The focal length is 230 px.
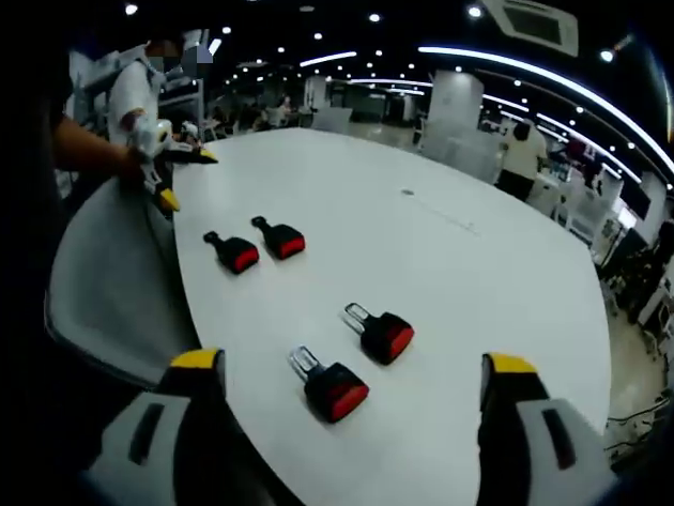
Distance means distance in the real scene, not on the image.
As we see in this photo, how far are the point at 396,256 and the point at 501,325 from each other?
217 millimetres

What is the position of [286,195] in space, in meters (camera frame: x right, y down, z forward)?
(-0.132, -0.150, 0.564)

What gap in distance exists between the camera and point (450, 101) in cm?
431.1

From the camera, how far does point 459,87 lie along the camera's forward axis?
3.984m

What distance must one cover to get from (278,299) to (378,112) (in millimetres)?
6483

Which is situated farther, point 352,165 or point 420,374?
point 352,165

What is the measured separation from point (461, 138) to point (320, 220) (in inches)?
53.55

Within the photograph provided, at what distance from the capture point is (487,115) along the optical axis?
13.568ft

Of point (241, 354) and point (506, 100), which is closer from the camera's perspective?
point (241, 354)

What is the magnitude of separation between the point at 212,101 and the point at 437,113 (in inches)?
222.07

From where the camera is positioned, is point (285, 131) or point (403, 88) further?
point (403, 88)

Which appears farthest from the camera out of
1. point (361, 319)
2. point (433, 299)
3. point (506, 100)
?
point (506, 100)

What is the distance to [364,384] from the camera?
18.4 centimetres

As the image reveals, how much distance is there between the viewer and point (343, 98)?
5312 mm

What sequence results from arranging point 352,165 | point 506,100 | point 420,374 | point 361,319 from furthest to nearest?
point 506,100
point 352,165
point 361,319
point 420,374

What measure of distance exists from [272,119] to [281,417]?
5461 mm

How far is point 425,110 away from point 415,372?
6.495 metres

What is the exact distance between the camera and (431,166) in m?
0.969

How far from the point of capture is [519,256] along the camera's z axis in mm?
418

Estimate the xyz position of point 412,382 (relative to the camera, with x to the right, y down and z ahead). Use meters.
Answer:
(0.082, 0.142, 0.209)

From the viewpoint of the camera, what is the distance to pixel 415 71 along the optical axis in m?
4.480

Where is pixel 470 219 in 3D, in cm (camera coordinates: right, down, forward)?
(36.2, -9.2, 53.6)

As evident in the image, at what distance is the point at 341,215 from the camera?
49.0 cm
